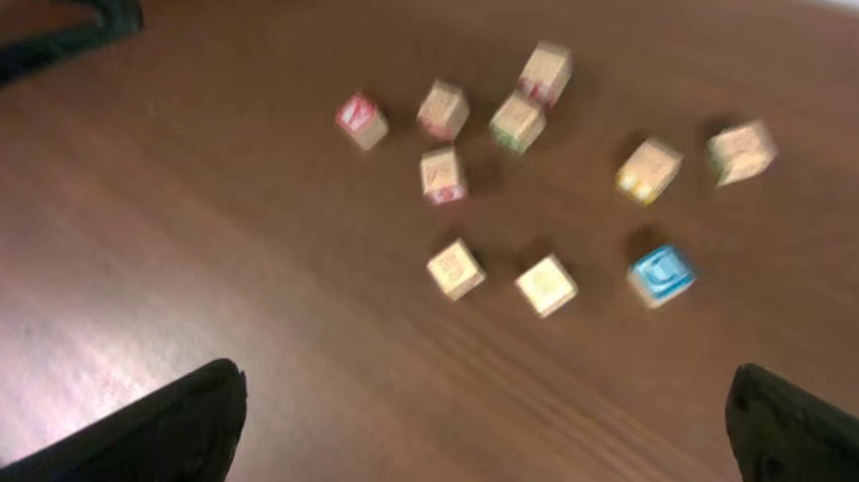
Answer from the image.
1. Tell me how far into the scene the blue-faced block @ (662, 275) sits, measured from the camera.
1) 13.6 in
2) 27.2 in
1
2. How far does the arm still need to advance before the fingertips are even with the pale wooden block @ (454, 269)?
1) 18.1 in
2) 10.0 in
2
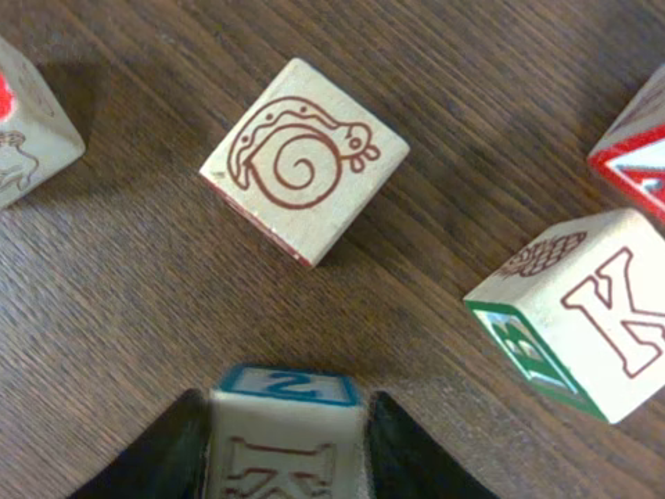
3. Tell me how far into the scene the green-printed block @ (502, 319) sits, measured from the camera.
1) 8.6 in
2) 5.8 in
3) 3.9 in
3
